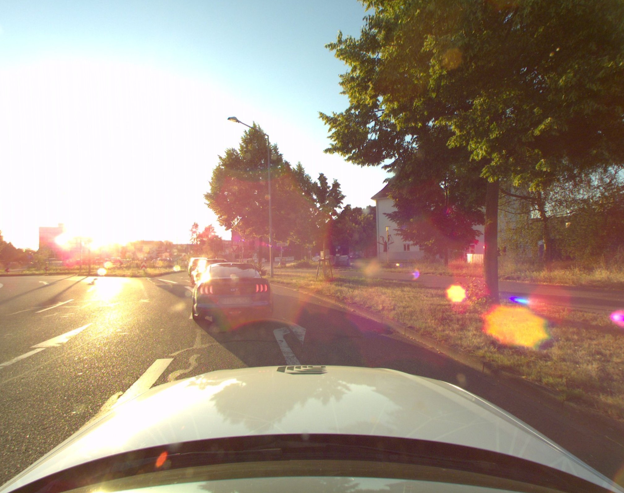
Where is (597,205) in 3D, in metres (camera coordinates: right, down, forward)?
(17.72, -2.50, 19.68)

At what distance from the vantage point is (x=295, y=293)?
1286 centimetres

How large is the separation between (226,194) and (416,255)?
1608 inches

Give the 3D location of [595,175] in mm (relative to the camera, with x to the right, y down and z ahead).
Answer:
(18649, -4619, 20882)

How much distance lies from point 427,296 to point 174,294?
1024cm

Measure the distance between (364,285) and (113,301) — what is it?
10.7 m

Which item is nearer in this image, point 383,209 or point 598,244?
point 598,244

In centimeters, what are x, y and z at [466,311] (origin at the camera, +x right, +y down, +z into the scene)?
(361, 150, 721)

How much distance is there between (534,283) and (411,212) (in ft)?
30.3

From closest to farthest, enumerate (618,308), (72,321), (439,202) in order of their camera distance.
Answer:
1. (72,321)
2. (618,308)
3. (439,202)

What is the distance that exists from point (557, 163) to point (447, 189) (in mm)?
16566

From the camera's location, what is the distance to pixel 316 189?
15.5 metres

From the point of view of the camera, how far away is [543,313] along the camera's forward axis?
7.30 meters

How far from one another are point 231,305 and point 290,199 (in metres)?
18.2

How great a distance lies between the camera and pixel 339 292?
11.7 m

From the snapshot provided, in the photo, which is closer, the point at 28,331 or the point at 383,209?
the point at 28,331

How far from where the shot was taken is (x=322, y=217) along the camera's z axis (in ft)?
52.8

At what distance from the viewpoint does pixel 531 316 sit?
22.5 feet

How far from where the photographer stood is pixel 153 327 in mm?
6595

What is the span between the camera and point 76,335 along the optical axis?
5.95 metres

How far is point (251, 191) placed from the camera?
74.6 ft

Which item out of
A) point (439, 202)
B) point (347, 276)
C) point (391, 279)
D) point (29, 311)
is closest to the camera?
point (29, 311)
